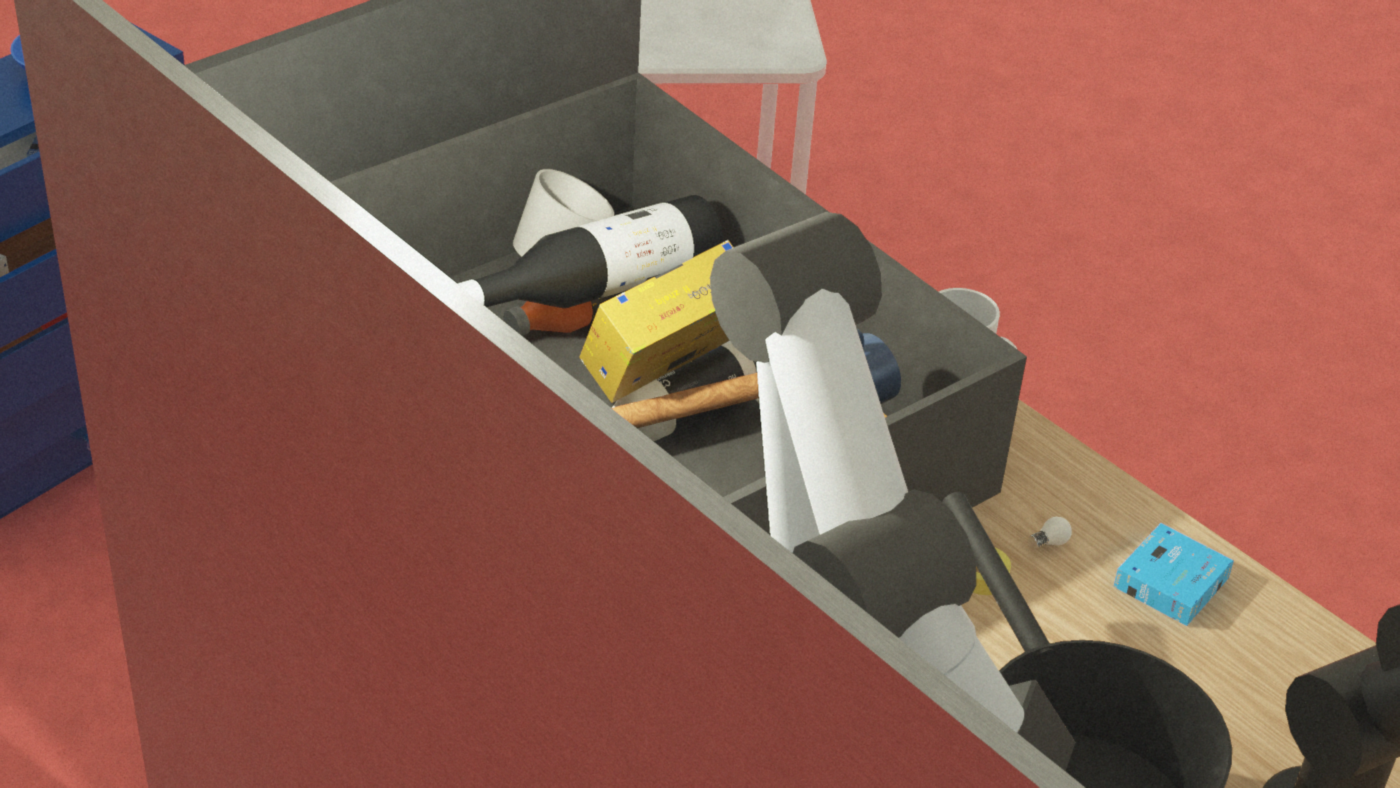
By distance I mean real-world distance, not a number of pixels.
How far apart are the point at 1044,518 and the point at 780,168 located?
2.10 m

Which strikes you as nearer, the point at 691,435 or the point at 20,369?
the point at 691,435

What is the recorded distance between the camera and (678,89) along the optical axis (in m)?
4.27

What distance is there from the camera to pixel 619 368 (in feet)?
6.57

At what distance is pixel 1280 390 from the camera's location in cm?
362.2

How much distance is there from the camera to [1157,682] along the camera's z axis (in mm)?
1762

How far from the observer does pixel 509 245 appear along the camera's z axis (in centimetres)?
232.1

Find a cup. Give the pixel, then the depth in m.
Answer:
(558, 207), 2.169 m

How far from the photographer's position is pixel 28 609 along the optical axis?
10.076 feet

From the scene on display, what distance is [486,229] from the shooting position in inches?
89.95

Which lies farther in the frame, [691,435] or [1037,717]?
[691,435]

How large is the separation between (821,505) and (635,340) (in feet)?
1.86

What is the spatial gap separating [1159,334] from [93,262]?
2.20 metres

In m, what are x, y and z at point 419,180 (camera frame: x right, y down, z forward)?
(-0.289, -0.220, 2.185)

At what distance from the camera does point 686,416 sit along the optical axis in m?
2.08

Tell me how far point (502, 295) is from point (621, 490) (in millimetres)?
682

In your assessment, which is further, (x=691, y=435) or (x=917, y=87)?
(x=917, y=87)

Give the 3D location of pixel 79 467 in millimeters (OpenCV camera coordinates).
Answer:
(-958, 113, 3279)
